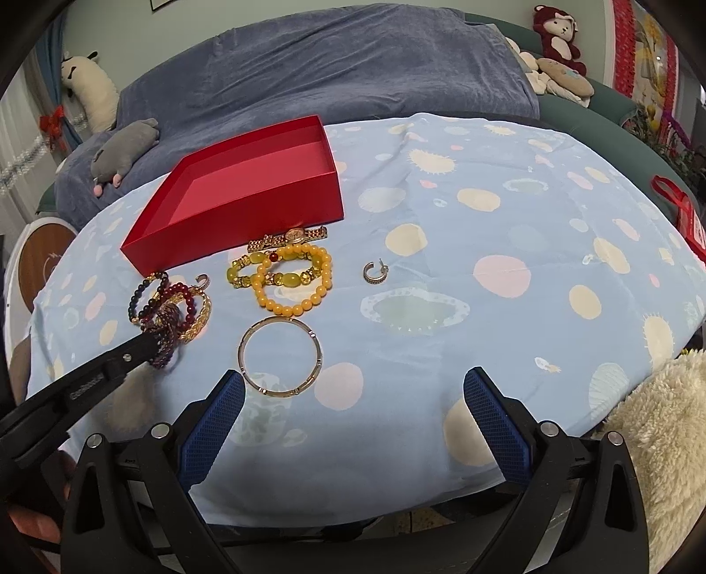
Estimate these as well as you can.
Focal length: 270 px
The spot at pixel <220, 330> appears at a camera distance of 18.9 cm.
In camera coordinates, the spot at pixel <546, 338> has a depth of 15.0 cm.
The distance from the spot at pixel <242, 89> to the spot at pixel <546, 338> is 142.4 cm.
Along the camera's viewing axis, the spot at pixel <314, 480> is 12.1 cm out.
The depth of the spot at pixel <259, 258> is 22.8 cm.
